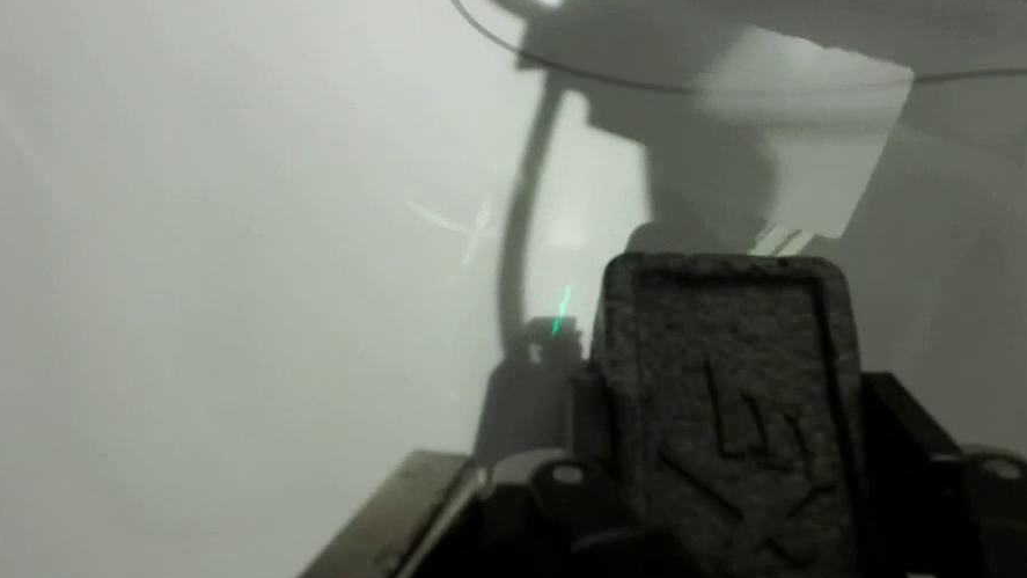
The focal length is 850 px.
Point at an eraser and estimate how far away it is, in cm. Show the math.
Position in the image: (740, 351)
Edge pixels: (612, 432), (859, 430)
Apparent size = sqrt((859 - 612)**2 + (432 - 430)**2) = 247 px
Actual size ~ 4.3 cm
Depth = focal length * actual size / apparent size = 850 * 4.3 / 247 = 14.8 cm
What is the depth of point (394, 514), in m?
0.110
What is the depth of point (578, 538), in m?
0.102
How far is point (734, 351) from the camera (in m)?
0.152
